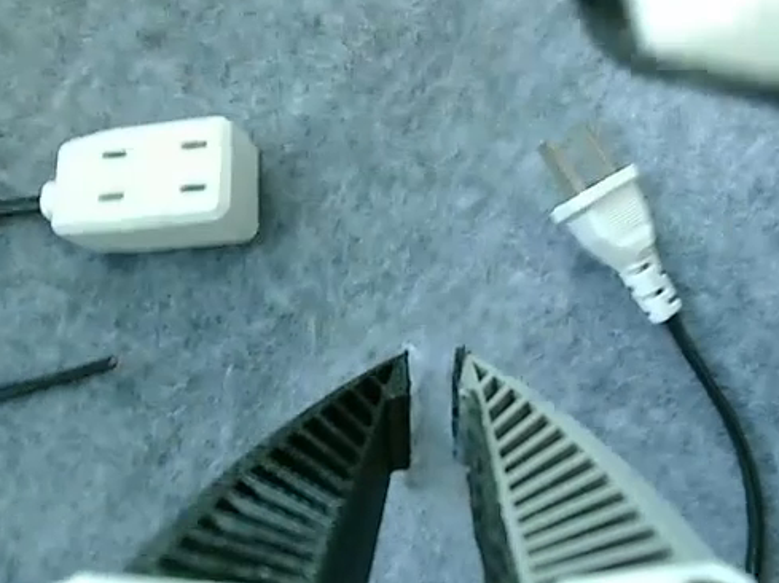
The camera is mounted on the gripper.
The estimated length of the white socket block is 56mm.
The white socket block is roughly 31mm across.
